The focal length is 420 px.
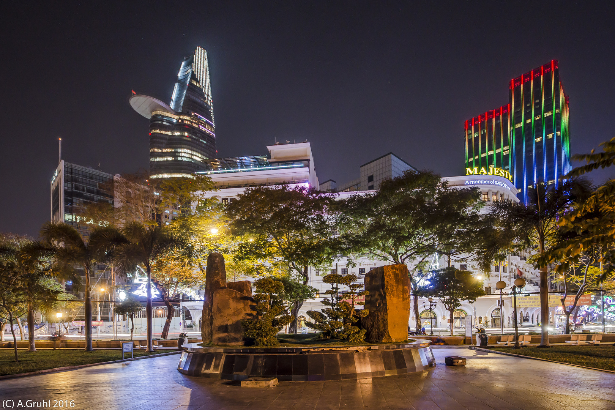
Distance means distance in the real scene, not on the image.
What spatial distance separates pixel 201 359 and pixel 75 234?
40.9ft

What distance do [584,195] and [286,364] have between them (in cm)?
1489

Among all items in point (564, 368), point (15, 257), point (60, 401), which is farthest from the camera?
point (15, 257)

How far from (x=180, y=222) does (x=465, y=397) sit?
22.8 meters

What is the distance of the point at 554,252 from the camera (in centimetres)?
571

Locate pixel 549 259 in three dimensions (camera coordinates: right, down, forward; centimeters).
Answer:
(346, 77, 597)

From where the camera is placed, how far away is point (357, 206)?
86.4ft

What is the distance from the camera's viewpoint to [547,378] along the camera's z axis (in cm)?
1124

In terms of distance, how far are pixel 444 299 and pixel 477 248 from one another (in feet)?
30.8

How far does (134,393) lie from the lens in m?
10.0

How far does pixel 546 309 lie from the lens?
20562mm

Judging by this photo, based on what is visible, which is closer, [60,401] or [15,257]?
[60,401]

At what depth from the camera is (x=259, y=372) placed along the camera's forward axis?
11562 mm

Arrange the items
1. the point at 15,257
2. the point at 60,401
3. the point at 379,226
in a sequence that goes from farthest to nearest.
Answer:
the point at 379,226
the point at 15,257
the point at 60,401

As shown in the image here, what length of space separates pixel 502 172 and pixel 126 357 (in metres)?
60.0

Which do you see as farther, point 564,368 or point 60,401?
point 564,368

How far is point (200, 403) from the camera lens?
8758mm

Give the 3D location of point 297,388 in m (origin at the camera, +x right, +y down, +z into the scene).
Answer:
(-0.24, 4.57, 10.45)

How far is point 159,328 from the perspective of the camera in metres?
51.6

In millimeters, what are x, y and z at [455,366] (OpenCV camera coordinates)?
(4872, 5309, 13750)

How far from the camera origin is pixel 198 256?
28.5m

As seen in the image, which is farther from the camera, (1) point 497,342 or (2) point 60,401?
(1) point 497,342

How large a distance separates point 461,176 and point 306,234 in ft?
132
